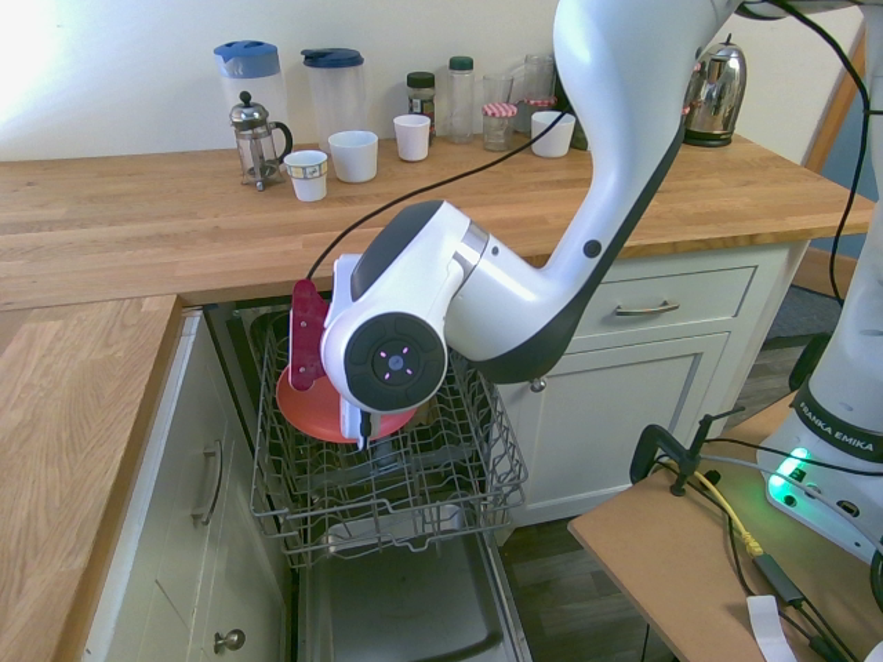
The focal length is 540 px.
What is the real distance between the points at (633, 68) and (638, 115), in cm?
3.1
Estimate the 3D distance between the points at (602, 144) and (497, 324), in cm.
15.9
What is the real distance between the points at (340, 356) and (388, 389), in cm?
4.2
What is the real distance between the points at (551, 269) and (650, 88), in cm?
15.2
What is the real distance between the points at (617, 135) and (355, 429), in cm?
35.3
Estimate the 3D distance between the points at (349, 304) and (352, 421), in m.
0.12
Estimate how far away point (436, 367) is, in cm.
38.0
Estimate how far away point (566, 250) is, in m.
0.45
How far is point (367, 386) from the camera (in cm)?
37.5
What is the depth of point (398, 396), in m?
0.38
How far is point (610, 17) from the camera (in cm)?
35.2
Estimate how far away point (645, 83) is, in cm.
36.6
